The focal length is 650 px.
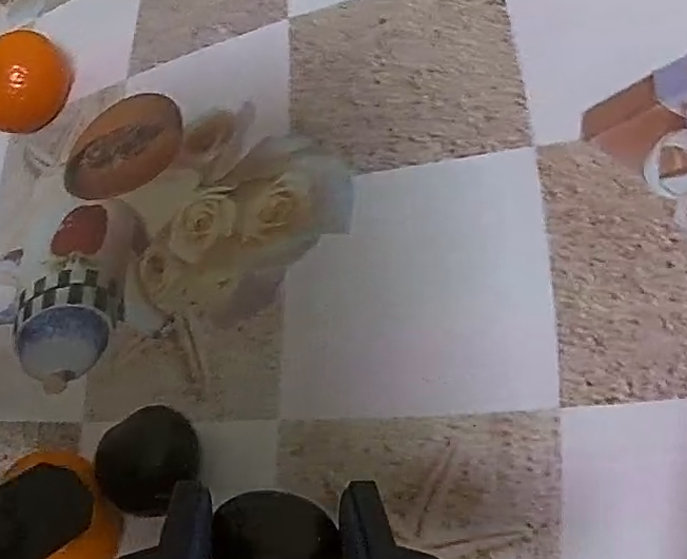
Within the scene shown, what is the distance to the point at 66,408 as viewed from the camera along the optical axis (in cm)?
18.1

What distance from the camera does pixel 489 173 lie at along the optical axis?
0.497 ft

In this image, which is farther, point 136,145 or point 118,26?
point 118,26

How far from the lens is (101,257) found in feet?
0.64

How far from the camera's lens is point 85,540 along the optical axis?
13.7cm

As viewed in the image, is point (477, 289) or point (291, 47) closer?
point (477, 289)

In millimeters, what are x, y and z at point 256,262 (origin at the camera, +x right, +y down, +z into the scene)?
(-23, -5, 170)

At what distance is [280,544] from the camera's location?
11.6 cm

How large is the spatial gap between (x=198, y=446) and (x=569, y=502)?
0.292 ft

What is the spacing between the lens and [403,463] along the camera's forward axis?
0.14 metres

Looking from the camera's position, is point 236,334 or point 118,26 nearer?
point 236,334

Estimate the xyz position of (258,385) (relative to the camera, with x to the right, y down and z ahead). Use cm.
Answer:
(-2.1, 2.6, 15.8)

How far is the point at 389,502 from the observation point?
0.14m

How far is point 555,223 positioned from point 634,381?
1.55 inches

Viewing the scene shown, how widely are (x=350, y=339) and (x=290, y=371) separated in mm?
17

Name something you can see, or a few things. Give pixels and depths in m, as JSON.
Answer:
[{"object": "dark fruit", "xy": [273, 556], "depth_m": 0.115}, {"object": "loose orange", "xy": [19, 79], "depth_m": 0.206}, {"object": "patterned tablecloth", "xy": [418, 296], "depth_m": 0.149}]

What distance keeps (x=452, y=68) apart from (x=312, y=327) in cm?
7.8

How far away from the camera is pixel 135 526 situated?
157 millimetres
